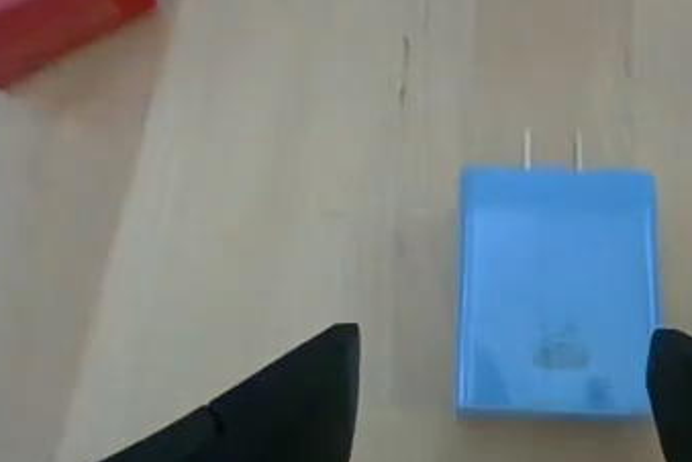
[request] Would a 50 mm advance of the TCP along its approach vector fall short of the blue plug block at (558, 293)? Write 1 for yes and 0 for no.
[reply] 0
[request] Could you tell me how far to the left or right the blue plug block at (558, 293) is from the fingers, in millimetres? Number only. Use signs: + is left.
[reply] -16
